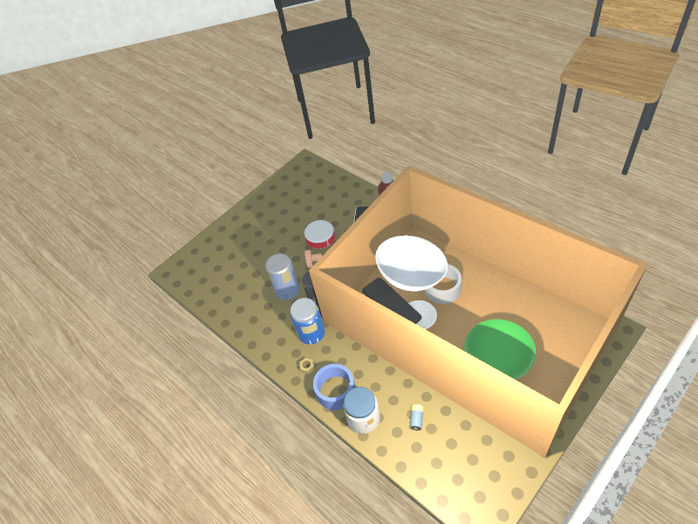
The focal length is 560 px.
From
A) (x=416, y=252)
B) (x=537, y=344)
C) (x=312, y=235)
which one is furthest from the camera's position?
(x=312, y=235)

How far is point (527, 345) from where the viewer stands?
1.299 meters

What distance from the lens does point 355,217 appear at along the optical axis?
1.647 metres

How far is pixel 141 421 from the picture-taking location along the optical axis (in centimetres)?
233.0

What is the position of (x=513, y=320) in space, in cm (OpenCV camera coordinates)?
(40.2, 14.4, 137.6)

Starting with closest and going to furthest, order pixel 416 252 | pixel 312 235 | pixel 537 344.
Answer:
pixel 537 344, pixel 416 252, pixel 312 235

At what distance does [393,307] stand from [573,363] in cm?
43.2

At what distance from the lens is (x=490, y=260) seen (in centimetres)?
148.1

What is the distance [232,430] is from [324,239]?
108.0 cm

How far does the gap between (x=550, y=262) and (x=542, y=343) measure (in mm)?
193

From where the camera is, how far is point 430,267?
139.2 cm

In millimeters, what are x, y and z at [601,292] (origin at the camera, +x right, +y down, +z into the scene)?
(582, 69, 1299)

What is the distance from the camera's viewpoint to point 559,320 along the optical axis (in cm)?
136.0

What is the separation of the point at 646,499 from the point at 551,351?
1007mm

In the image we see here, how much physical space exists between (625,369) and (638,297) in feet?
1.197

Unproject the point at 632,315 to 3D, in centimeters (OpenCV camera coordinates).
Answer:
(118.5, 22.4, 235.1)

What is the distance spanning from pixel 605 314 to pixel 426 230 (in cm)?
50.4

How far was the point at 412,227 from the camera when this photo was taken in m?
1.602

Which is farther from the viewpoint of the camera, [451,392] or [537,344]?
[537,344]

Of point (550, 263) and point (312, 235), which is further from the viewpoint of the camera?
point (312, 235)

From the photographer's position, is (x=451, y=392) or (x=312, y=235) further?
(x=312, y=235)

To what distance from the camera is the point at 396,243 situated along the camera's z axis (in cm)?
140.5

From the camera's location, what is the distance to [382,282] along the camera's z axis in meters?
1.432
